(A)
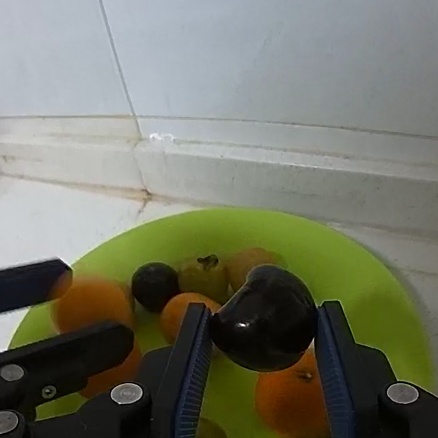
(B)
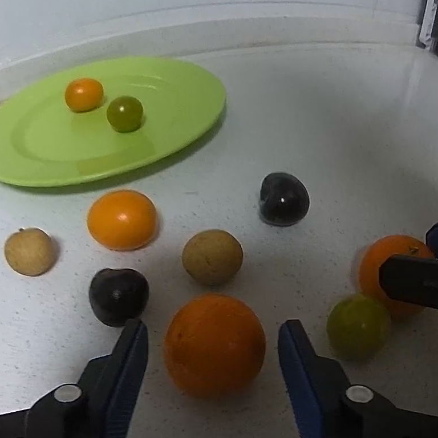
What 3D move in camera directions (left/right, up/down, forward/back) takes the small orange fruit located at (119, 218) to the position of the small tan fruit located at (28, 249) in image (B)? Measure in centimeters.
4.8 cm left / 1.5 cm down / 0.8 cm back

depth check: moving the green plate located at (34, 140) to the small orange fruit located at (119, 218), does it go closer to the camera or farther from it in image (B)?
closer

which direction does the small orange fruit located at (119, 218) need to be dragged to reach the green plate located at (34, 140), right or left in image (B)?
left

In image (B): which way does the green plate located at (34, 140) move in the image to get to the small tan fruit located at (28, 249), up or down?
down

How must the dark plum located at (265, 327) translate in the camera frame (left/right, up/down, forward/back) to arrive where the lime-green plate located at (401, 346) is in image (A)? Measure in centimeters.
6.1 cm right / 3.2 cm down / 6.5 cm forward

